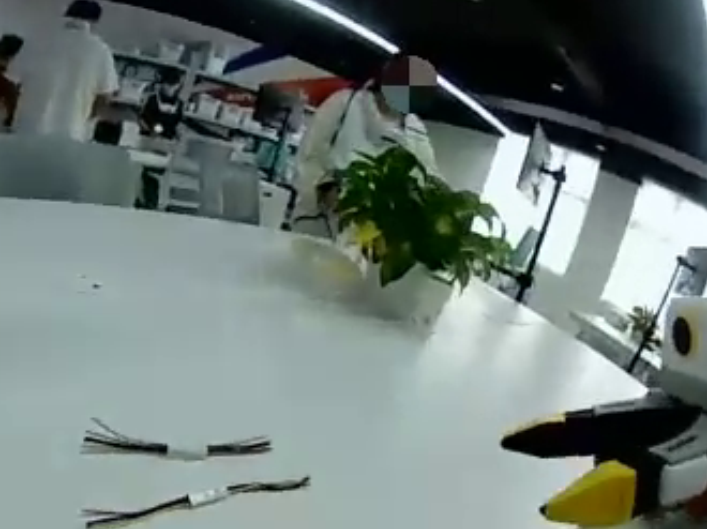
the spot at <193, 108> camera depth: 202 in.
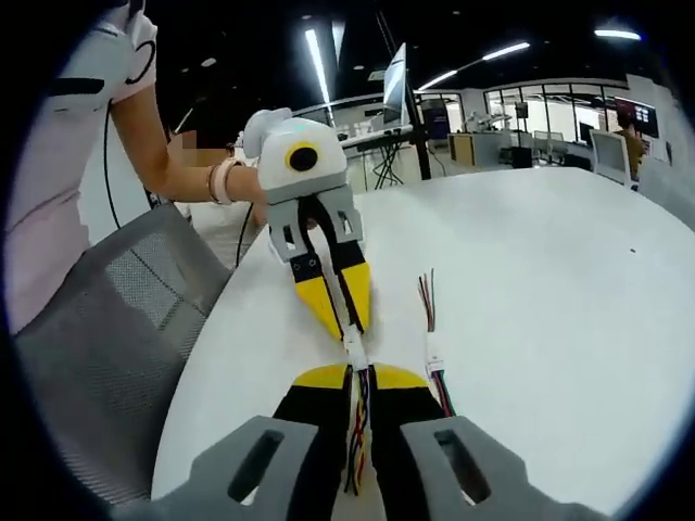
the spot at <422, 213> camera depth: 15 in.
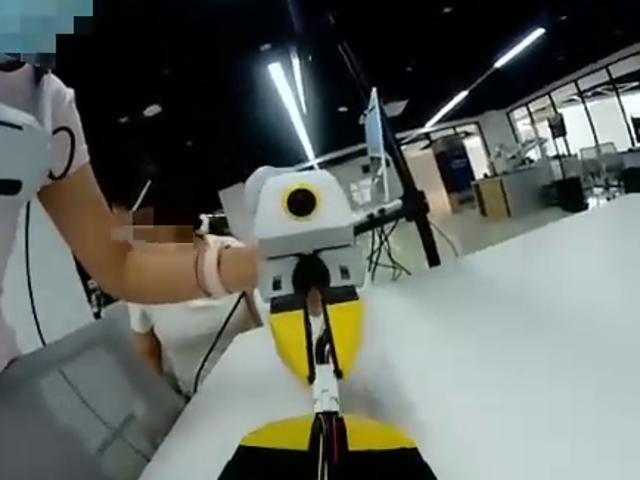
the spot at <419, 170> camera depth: 216 in.
